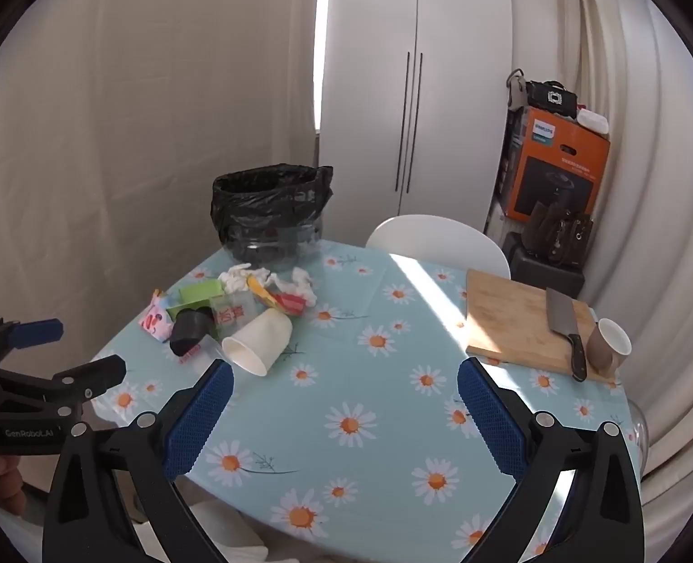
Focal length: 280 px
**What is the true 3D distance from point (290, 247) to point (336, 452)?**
Around 38.4cm.

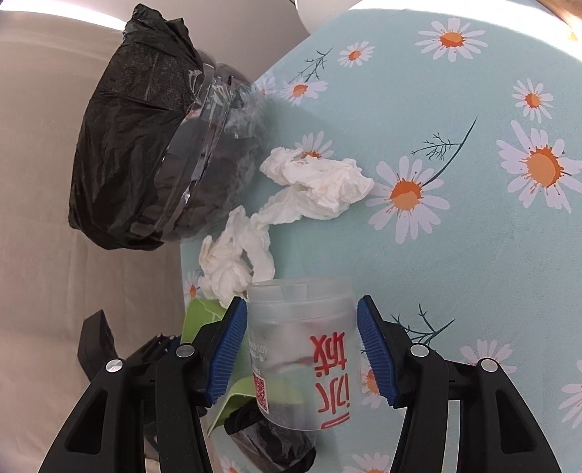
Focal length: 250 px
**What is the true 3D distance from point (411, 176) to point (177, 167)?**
Around 17.8cm.

